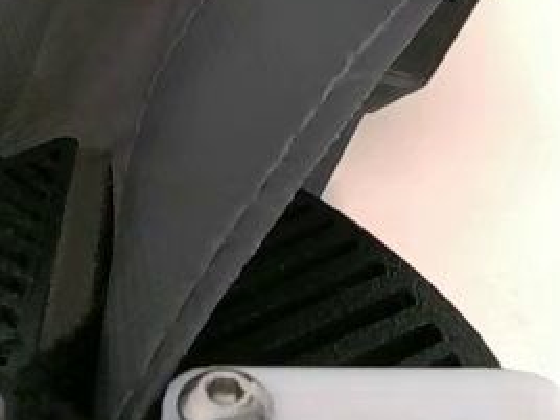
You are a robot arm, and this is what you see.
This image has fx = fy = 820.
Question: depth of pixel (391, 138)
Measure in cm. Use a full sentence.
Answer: Pixel (391, 138) sits 41.7 centimetres from the camera.

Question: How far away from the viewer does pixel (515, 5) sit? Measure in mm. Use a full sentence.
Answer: Relative to the camera, pixel (515, 5) sits at a depth of 482 millimetres.

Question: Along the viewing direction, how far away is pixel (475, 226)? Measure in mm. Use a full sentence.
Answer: Looking through the camera, pixel (475, 226) is about 426 millimetres away.

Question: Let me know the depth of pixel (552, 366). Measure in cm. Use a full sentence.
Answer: Pixel (552, 366) sits 42.6 centimetres from the camera.

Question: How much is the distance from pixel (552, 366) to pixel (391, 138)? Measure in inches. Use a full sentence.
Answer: The segment joining pixel (552, 366) and pixel (391, 138) has a length of 5.3 inches.

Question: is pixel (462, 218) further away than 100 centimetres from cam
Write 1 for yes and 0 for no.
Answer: 0

